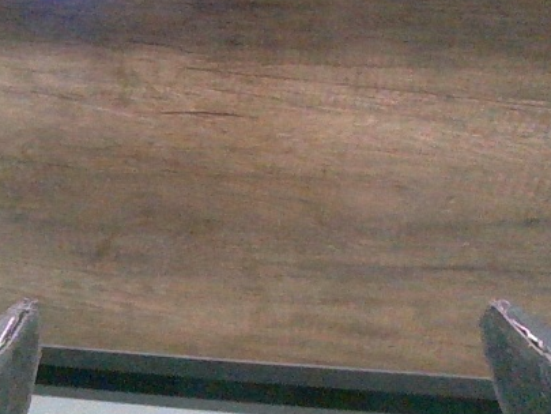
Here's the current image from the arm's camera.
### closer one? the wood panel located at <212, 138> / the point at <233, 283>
The wood panel located at <212, 138>.

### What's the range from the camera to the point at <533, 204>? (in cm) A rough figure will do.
49 cm.

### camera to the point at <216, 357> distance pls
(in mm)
619 mm.

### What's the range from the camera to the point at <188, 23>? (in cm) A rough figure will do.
41 cm.

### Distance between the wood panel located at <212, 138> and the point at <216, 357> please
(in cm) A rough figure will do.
28 cm.

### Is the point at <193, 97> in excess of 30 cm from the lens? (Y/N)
Y.

